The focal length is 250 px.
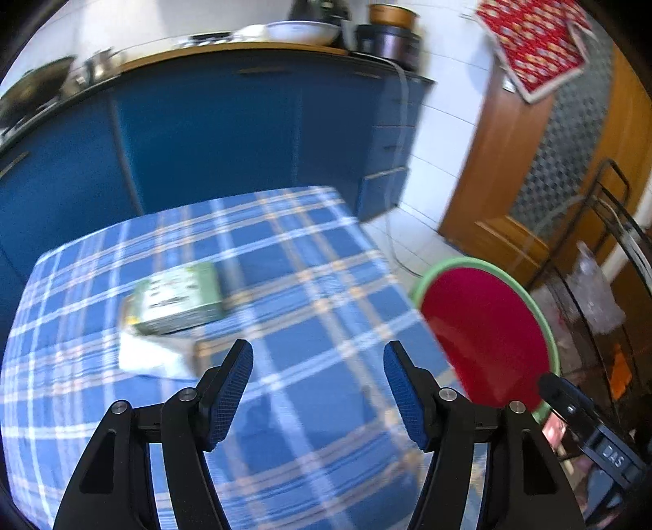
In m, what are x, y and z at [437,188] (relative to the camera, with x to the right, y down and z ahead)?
(0.616, -0.478, 1.169)

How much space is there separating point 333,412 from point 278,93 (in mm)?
683

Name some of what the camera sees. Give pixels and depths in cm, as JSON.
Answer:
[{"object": "green carton", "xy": [179, 300], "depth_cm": 18.8}, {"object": "desk", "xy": [310, 408], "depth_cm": 16.8}, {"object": "crumpled white tissue", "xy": [151, 357], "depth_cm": 15.1}]

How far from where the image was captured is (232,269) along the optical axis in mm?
252

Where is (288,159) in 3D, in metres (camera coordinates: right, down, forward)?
(-0.096, -0.358, 0.693)

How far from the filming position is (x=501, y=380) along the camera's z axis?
1.060 ft

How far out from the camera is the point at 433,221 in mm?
1292

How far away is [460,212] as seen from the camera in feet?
3.53

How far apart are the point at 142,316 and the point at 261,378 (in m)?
0.11

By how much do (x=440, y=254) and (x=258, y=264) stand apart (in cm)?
114.1

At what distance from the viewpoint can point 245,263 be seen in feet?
0.85

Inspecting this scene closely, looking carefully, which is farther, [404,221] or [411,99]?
[404,221]

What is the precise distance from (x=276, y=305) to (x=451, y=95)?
4.074 ft

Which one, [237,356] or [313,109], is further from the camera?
[313,109]

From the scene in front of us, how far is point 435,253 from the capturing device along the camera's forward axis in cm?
117.8

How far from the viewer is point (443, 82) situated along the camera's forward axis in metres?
0.81

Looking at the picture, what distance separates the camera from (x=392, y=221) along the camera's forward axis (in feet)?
4.31
